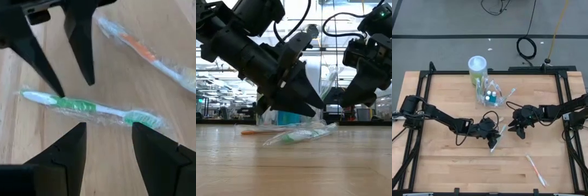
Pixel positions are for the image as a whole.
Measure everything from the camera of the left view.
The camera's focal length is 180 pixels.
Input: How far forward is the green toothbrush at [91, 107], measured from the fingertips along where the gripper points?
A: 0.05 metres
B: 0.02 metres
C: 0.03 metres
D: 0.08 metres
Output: D: 0.08 metres
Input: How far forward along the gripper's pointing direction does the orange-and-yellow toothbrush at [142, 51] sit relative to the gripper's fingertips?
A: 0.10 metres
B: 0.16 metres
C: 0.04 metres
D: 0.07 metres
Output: A: 0.10 metres
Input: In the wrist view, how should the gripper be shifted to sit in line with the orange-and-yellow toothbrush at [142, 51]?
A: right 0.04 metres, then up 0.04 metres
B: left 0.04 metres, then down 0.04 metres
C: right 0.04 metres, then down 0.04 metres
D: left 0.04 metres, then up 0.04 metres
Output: A: right 0.04 metres, then up 0.04 metres
